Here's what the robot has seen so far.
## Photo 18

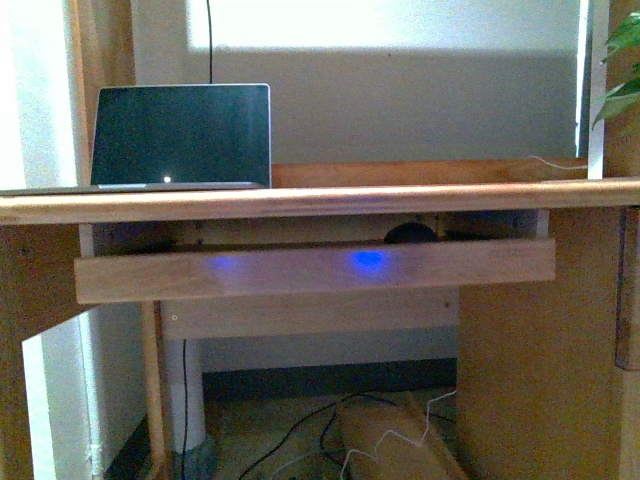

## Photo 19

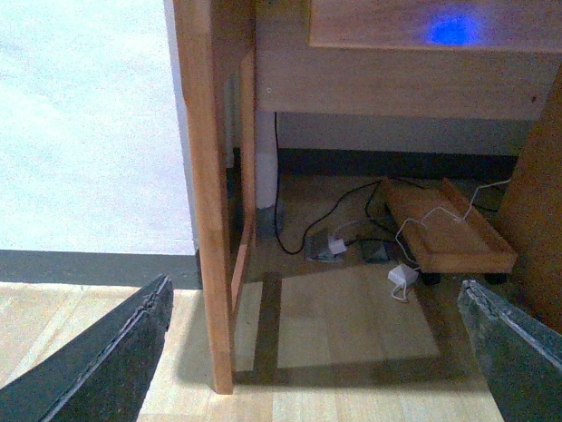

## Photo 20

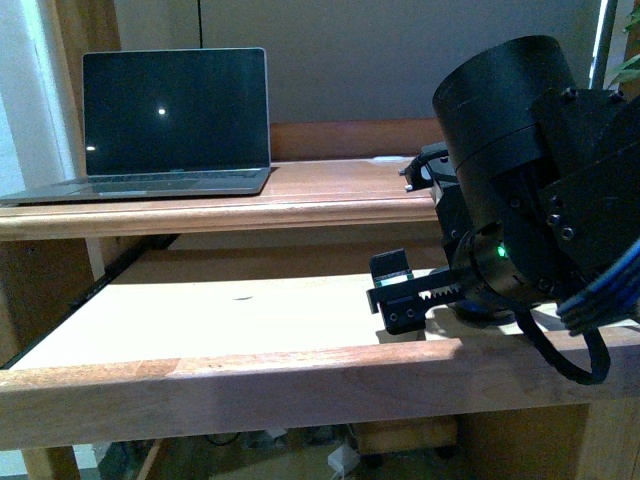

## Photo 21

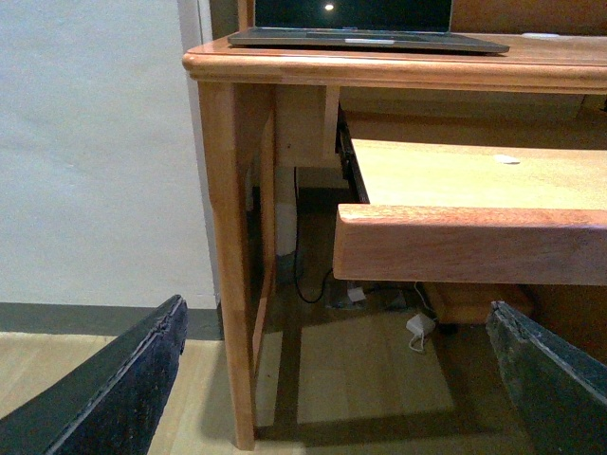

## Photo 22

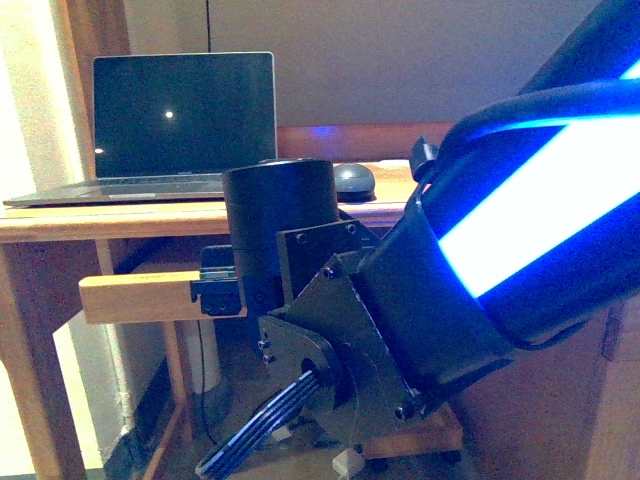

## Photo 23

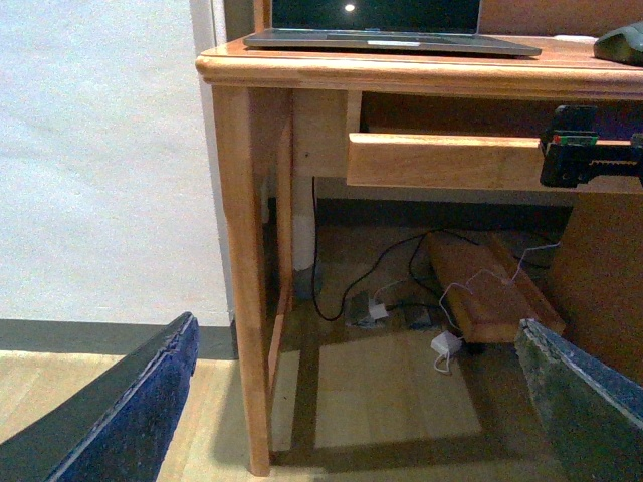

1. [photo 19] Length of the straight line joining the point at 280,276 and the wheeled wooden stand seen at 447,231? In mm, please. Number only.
513
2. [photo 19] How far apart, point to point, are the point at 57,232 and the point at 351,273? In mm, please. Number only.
775
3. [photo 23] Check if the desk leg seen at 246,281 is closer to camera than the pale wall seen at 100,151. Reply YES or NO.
YES
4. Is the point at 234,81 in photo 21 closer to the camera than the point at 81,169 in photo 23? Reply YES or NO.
YES
